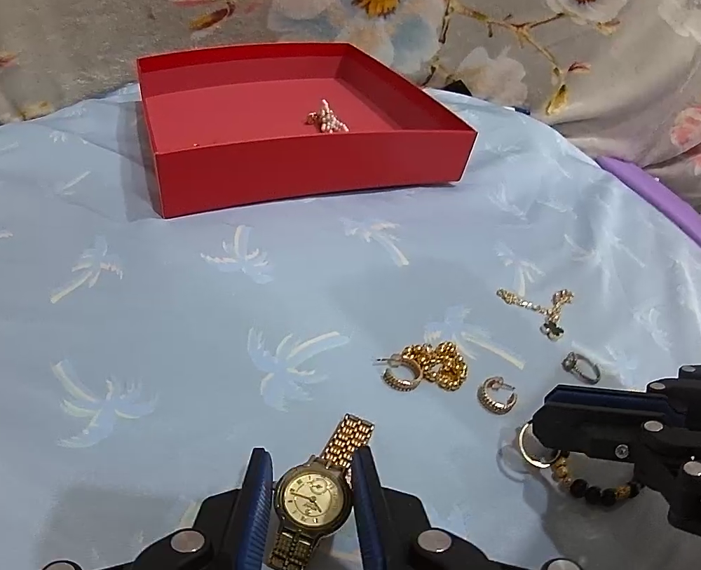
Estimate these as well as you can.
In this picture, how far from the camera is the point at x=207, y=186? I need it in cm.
About 25.7cm.
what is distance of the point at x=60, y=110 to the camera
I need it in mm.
About 399mm.
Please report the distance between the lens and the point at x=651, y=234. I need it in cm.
About 42.6cm.
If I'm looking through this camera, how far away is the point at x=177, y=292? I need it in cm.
About 20.2cm.
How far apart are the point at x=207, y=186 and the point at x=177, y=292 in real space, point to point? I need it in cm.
About 8.6cm.
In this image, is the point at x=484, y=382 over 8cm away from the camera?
Yes.
